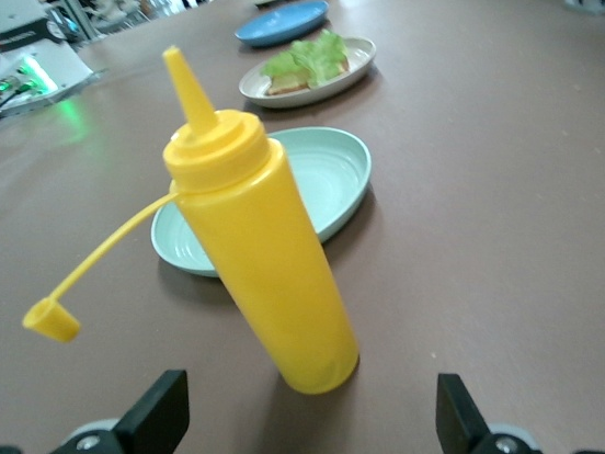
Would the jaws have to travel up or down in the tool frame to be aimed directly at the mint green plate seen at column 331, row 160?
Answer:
Move up.
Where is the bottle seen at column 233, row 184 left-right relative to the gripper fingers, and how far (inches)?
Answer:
Probably 1.1 inches to the left.
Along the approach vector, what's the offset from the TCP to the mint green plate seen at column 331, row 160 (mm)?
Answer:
Looks like 252 millimetres.
